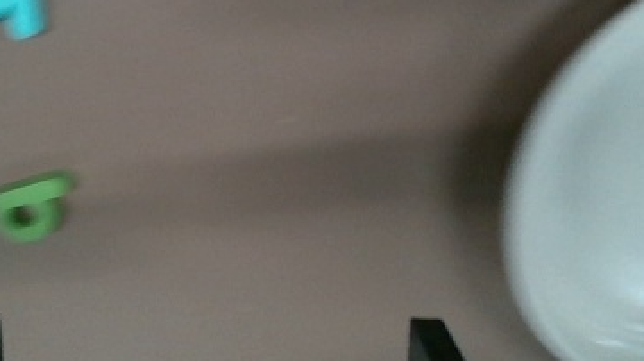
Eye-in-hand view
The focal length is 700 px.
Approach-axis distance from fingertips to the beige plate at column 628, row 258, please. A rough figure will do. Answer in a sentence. Ignoring sideways offset, the beige plate at column 628, row 258 is ahead of the fingertips along the tool axis by 5 in.
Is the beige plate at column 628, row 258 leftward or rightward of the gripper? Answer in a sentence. Relative to the gripper, the beige plate at column 628, row 258 is on the right.
